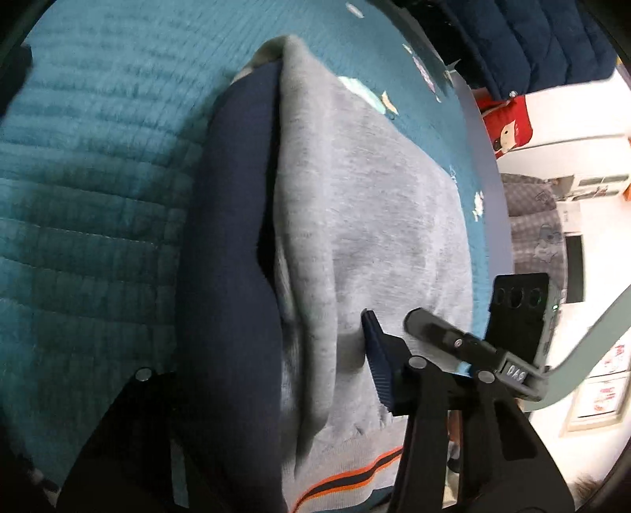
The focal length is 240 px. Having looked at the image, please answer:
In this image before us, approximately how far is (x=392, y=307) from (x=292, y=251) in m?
0.085

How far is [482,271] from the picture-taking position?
0.448 m

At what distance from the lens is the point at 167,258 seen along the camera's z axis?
7.7cm

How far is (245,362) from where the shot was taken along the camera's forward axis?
0.060m

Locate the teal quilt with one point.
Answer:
(99, 178)

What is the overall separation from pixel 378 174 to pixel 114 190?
138 mm

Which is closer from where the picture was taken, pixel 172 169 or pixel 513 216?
pixel 172 169

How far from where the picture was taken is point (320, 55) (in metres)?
0.148

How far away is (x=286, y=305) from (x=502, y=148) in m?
1.276

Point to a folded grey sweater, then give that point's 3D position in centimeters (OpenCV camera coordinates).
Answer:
(367, 205), at (2.8, -2.7, 13.1)

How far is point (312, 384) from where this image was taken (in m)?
0.081

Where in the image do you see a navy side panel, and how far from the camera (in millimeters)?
[233,237], 68 millimeters

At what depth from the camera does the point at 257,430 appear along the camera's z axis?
0.054m

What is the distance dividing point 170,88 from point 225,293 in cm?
9.7

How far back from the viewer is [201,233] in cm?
6.6

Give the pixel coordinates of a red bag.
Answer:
(509, 126)

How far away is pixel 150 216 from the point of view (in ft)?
0.241

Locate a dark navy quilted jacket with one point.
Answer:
[532,40]

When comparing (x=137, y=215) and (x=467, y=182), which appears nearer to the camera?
(x=137, y=215)

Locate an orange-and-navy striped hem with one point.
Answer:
(347, 482)

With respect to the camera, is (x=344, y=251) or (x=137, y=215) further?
(x=344, y=251)

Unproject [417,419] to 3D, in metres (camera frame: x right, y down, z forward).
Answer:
(0.027, 0.044, 0.049)

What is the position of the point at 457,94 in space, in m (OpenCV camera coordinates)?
(0.497, -0.561, 0.604)
